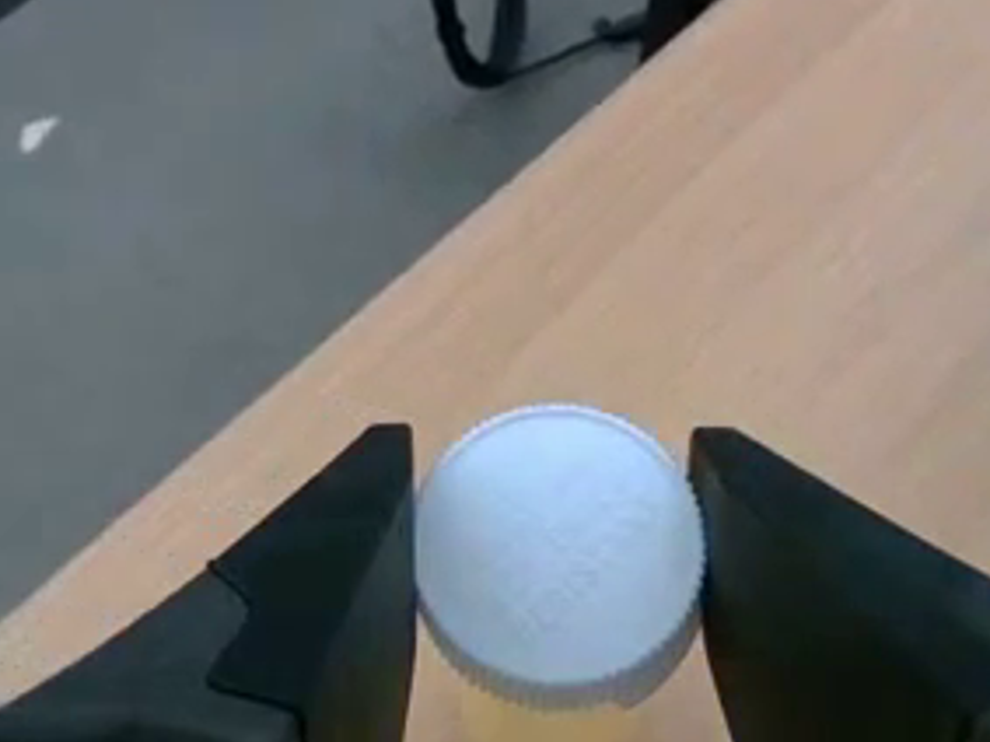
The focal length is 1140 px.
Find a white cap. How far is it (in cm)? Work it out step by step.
Location: (557, 575)
Endpoints: (559, 404), (559, 708)
Apparent size = 708 − 404 = 304 px
Actual size ≈ 2.6 cm
Depth = focal length × actual size ÷ apparent size = 1140 × 2.6 ÷ 304 = 9.8 cm
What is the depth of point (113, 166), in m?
1.41
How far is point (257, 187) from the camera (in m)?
1.38
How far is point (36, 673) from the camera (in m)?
0.15
